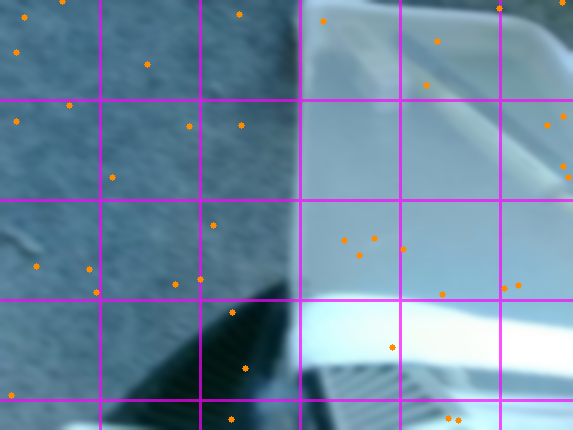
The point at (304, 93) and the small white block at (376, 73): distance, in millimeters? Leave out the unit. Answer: 37
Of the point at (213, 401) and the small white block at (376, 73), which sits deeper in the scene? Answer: small white block at (376, 73)
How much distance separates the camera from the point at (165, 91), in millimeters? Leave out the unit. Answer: 257
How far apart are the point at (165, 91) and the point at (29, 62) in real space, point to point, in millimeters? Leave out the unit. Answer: 75
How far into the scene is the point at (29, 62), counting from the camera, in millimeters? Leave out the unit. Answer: 262
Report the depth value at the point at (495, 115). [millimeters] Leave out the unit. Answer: 226
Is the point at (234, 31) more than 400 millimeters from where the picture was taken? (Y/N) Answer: N
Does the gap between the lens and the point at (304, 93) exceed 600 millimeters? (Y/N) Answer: N
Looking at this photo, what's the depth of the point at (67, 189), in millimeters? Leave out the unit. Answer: 260
